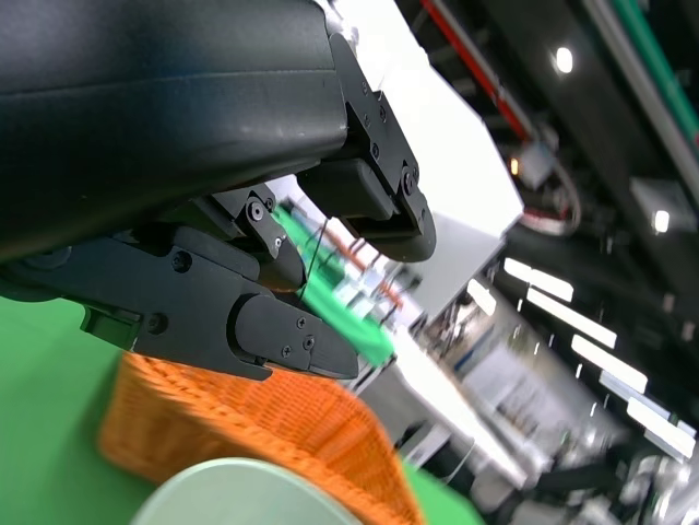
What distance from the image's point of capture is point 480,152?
2302mm

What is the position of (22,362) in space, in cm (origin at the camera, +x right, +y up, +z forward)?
(-23.4, -6.9, 29.5)

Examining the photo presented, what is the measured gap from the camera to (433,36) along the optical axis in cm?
405.1

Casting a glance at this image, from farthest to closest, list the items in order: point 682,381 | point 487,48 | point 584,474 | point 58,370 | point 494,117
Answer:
point 682,381
point 494,117
point 487,48
point 584,474
point 58,370

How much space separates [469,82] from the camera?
4252 millimetres

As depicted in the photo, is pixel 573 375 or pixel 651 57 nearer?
pixel 651 57

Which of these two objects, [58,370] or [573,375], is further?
[573,375]

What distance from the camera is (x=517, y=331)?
5042mm

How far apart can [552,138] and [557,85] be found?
0.766 metres

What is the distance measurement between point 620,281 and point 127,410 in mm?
5913

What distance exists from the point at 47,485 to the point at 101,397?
0.286ft

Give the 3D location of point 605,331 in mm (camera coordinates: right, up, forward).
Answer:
(3055, -839, 5201)

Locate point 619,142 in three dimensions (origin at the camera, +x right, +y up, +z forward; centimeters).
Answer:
(213.9, 98.0, 343.7)

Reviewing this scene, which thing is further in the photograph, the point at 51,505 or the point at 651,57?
the point at 651,57

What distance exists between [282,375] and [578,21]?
10.808ft

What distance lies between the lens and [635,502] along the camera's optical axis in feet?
6.781

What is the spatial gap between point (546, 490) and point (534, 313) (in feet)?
11.894

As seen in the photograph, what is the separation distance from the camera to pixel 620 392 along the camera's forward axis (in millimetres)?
5105

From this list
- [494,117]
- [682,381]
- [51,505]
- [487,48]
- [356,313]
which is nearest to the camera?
[51,505]

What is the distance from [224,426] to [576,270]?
5585 mm

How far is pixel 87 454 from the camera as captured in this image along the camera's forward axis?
0.276 m

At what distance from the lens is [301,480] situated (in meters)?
0.266

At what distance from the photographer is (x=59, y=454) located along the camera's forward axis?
0.261 meters
